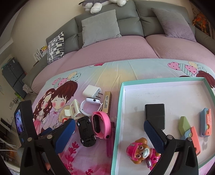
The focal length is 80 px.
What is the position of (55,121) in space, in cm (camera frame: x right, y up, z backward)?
(-18.8, -9.4, -23.5)

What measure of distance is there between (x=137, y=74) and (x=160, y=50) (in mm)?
307

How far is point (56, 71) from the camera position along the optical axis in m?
0.628

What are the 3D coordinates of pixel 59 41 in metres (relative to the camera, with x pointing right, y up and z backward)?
(-0.648, 0.704, -0.766)

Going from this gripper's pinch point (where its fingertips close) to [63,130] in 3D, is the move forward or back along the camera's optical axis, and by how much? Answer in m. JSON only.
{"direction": "back", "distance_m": 0.054}

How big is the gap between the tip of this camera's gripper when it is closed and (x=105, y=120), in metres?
0.031

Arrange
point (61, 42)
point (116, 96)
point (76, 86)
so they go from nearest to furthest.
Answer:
point (116, 96) < point (76, 86) < point (61, 42)

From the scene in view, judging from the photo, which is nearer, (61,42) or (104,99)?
(104,99)

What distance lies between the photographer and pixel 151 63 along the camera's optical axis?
0.272 meters

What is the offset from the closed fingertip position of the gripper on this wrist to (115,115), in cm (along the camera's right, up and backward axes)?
(1.4, -1.2, -6.6)

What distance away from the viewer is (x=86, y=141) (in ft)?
0.510

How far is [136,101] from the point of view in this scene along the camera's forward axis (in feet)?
0.641

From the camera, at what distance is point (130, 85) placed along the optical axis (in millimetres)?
211

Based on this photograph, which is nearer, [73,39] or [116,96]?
[116,96]

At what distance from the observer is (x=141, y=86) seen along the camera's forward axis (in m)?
0.207

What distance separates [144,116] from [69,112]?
196mm

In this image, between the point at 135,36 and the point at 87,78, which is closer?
the point at 87,78

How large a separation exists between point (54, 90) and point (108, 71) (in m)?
0.276

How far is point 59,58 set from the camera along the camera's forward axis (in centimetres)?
85.9

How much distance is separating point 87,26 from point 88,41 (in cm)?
19.7

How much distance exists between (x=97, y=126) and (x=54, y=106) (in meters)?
0.223

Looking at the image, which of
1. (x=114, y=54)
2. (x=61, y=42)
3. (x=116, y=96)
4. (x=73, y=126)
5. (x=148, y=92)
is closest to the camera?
(x=73, y=126)

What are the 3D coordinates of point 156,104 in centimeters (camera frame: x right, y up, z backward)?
(9.2, -1.8, -14.3)

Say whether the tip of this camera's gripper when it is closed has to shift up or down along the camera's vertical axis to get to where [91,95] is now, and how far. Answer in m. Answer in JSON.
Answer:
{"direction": "up", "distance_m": 0.035}

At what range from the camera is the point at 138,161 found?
0.098 meters

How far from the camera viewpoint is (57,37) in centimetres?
74.5

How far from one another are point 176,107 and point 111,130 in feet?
0.533
